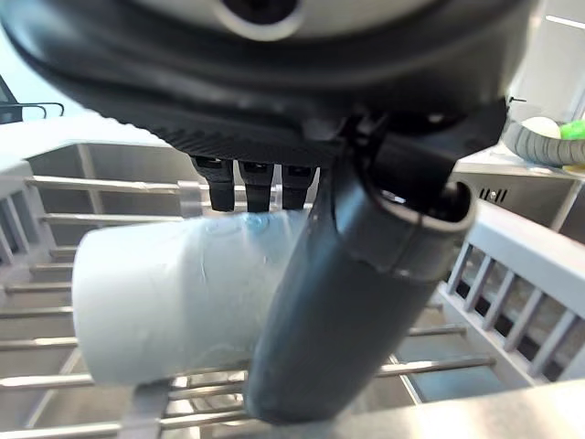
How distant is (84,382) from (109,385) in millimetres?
20

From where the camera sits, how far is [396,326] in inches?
2.53

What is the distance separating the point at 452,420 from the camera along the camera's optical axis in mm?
92

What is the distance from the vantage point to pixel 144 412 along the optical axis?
96mm

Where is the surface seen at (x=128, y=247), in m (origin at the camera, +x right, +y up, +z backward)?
(-0.062, -0.006, -0.098)

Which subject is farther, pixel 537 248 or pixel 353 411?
pixel 537 248

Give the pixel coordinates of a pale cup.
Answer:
(175, 306)

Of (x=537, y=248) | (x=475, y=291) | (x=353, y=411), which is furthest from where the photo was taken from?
(x=475, y=291)

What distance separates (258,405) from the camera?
0.090 metres

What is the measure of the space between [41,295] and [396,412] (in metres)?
0.205

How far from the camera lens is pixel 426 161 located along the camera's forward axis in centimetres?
5.4

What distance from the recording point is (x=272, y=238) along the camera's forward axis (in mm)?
106

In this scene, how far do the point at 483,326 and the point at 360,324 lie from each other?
169mm

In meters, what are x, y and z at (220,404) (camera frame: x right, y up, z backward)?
(-0.034, -0.071, -0.112)

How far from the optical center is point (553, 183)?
0.441 m

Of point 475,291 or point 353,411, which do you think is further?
point 475,291

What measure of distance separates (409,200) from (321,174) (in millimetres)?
34

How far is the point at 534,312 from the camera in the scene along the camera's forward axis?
162 millimetres
